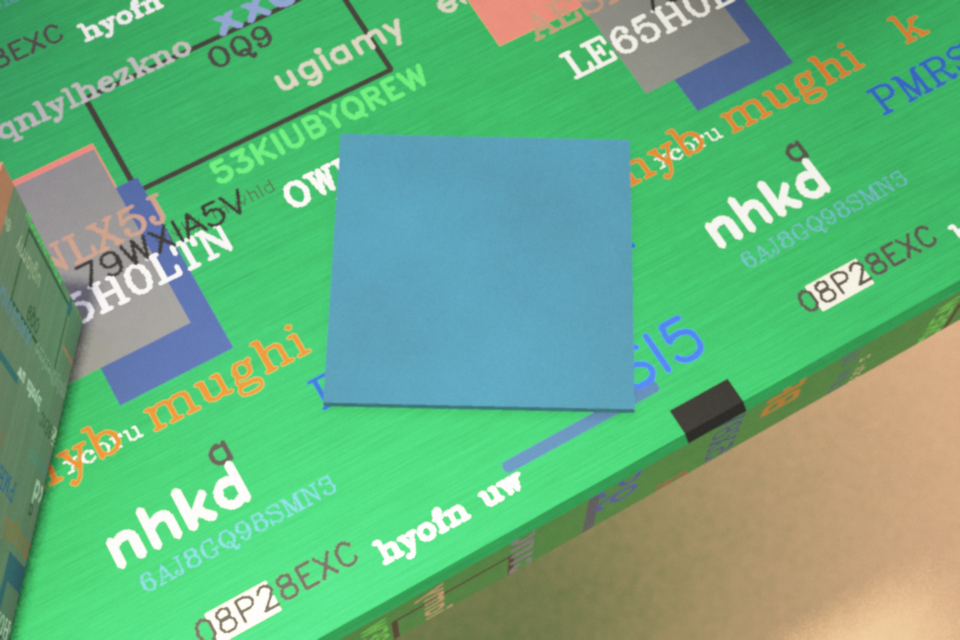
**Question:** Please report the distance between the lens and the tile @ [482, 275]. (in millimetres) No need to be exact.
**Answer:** 396

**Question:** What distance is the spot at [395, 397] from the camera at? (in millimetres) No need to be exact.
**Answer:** 383

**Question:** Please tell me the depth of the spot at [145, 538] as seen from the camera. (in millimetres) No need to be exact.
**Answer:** 371

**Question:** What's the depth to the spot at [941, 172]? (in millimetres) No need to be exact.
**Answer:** 412

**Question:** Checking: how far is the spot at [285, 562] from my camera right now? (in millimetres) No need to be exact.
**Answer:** 369

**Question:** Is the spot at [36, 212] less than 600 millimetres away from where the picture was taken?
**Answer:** Yes

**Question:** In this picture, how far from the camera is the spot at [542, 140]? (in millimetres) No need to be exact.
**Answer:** 412

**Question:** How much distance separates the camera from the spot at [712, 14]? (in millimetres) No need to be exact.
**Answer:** 431

